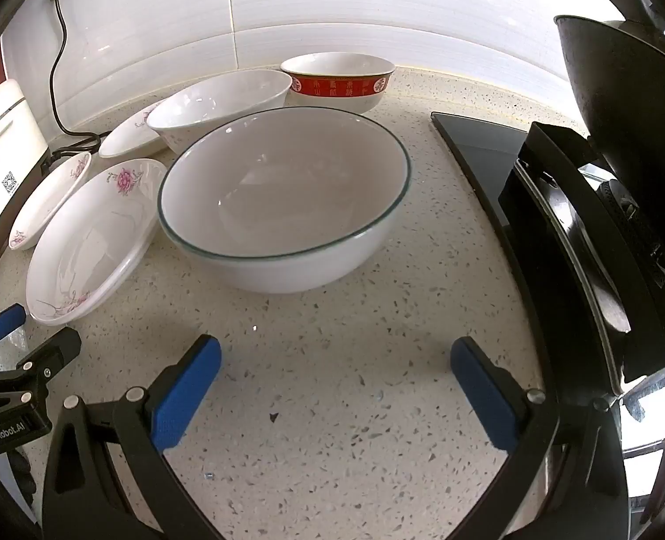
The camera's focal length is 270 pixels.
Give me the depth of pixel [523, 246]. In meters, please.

roughly 0.143 meters

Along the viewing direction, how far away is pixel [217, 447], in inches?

roughly 3.7 inches

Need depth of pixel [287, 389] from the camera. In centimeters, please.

roughly 11.2 centimeters

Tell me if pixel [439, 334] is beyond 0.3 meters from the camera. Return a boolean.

false

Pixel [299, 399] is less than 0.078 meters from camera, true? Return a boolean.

false

